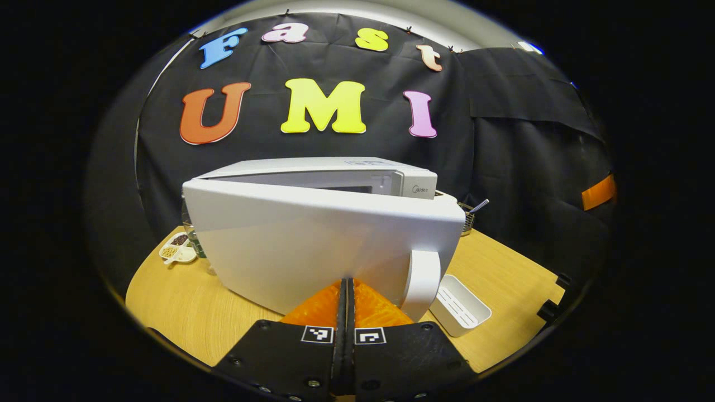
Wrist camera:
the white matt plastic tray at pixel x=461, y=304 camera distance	241 millimetres
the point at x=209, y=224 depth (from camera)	152 millimetres
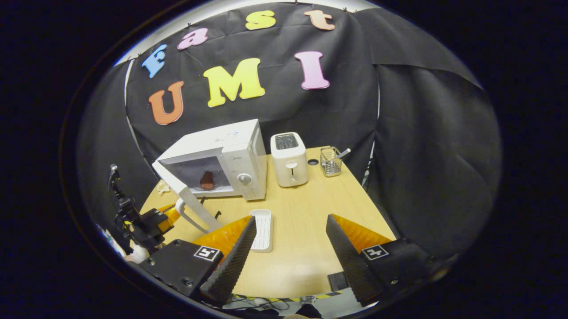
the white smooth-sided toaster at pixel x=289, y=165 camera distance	509 millimetres
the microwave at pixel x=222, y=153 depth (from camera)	387 millimetres
